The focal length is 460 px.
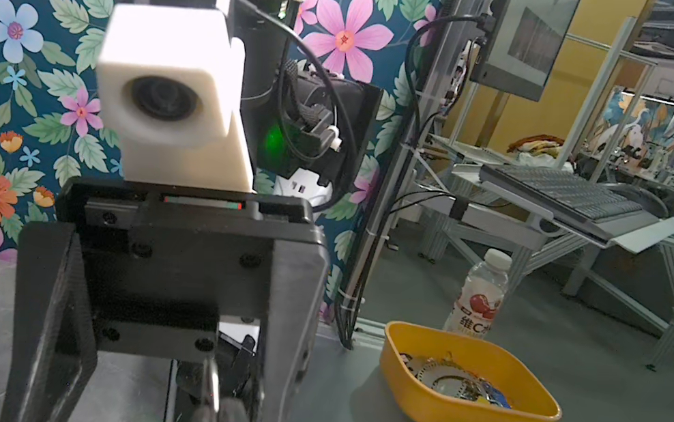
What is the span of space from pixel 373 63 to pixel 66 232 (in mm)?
650

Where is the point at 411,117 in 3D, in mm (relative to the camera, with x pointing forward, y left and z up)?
(755, -106, 139)

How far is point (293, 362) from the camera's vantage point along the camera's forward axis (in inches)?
5.69

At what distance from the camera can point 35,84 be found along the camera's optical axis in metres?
0.620

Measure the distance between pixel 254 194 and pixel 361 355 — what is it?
0.684 metres

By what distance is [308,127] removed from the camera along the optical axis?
294 mm

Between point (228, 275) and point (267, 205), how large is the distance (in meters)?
0.030

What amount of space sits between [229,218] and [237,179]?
0.053 ft

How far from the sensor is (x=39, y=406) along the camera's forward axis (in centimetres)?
13.2

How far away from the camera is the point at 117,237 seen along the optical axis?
166 millimetres

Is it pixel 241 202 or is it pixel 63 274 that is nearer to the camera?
pixel 63 274

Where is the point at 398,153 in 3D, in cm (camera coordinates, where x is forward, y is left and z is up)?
(77.2, -8.8, 8.9)

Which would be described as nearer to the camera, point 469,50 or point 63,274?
point 63,274

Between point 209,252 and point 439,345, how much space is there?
74.4cm

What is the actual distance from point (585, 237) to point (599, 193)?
22.6 centimetres

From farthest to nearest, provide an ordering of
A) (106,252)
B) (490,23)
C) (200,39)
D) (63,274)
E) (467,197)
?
(467,197) → (490,23) → (106,252) → (63,274) → (200,39)

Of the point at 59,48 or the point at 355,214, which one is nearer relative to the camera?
the point at 59,48

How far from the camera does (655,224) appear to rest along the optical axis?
75.8cm

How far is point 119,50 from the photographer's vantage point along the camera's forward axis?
103 millimetres

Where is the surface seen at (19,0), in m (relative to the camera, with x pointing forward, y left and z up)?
(0.571, 0.470, 0.294)

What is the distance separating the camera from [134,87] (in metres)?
0.113

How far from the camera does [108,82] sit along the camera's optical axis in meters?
0.107

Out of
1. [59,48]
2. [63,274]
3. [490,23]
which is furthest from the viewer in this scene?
[59,48]
